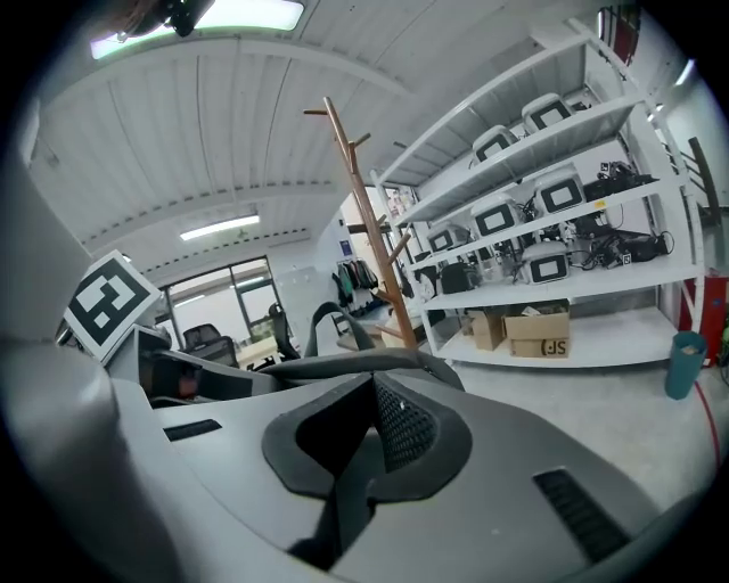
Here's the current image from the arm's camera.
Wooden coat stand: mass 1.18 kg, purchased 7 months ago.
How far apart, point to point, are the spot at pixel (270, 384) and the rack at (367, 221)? Best guess: 0.43 meters.
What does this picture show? It is a fisheye view of a workshop or office space, with a grey device in the foreground, a wooden coat stand, and a white shelving unit holding equipment and boxes.
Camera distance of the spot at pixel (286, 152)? Somewhere near 1.64 meters.
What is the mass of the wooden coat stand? 1.18 kg
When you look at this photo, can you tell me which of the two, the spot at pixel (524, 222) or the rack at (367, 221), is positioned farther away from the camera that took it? Probably the spot at pixel (524, 222).
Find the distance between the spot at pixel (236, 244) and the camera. 3.26 meters from the camera.
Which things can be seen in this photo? There is a wooden coat stand, white metal shelves with equipment, cardboard boxes, office chairs, hanging clothes, a teal bin, ceiling lights and a black-and-white square marker.
